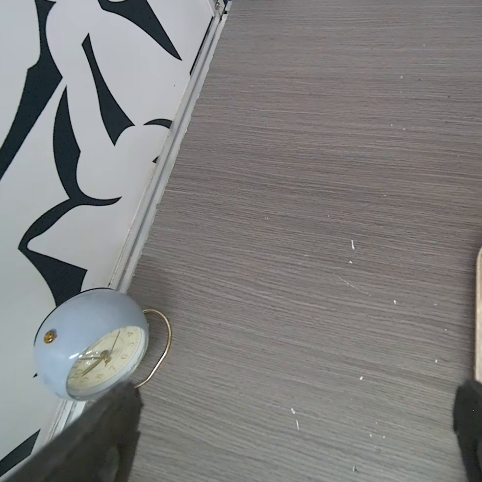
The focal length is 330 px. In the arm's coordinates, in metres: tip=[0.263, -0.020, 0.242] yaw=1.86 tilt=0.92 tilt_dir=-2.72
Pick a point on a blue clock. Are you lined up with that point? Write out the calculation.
Blue clock: pixel (91, 344)
Going straight down, the gripper lands at: (330, 390)
Error right in the image ≈ -0.187 m
Error up in the image ≈ 0.033 m
Image right, in the arm's axes = (cos(yaw), sin(yaw)) = (cos(1.86), sin(1.86)) = (-0.285, 0.958)
Image up, in the arm's axes = (-sin(yaw), cos(yaw)) = (-0.958, -0.285)
Move = error right × image right + error up × image up = -0.187 × (-0.285, 0.958) + 0.033 × (-0.958, -0.285) = (0.022, -0.189) m
Goal = tip + move = (0.263, -0.020) + (0.022, -0.189) = (0.285, -0.209) m
Length of the move = √(0.022² + (-0.189)²) = 0.190 m
Lined up (within 0.02 m)? 0.190 ≥ 0.02, so no
